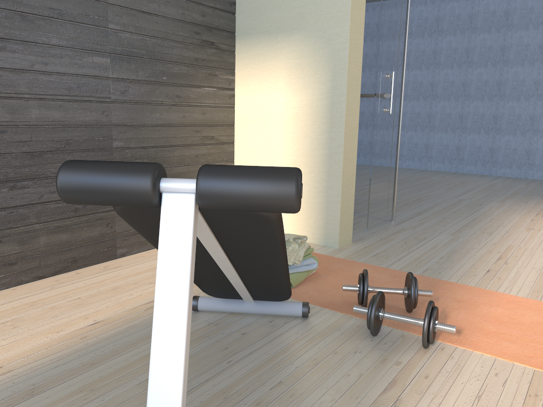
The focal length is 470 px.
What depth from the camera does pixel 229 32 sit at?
3258 mm

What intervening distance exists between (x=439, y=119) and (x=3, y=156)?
688 centimetres

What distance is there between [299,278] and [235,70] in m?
1.69

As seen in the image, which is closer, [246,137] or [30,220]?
[30,220]

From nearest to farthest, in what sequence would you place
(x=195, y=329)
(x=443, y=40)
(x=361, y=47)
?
(x=195, y=329), (x=361, y=47), (x=443, y=40)

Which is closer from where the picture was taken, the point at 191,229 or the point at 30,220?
the point at 191,229

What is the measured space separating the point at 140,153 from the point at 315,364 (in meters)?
1.69

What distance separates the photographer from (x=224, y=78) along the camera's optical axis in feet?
10.7

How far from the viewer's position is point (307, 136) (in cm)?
308

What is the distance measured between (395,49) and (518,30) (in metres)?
4.54

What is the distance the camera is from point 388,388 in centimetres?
149

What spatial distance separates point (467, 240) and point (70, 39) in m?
2.80

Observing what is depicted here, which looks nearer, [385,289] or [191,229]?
[191,229]

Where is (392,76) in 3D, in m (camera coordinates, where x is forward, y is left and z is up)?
(3.39, -0.86, 0.91)

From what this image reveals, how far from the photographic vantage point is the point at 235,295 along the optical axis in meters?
1.88

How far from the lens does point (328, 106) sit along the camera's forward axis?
2.96 meters

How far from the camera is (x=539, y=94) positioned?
6.82 meters

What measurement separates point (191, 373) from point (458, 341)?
1011 millimetres

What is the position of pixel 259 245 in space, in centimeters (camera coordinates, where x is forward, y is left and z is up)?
(114, 3, -10)

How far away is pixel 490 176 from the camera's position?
23.7 feet

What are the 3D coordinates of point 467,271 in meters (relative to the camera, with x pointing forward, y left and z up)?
(2.66, -1.11, -0.38)

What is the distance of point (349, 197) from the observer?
10.2ft

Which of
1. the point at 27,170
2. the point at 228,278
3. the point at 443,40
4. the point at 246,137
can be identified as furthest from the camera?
the point at 443,40
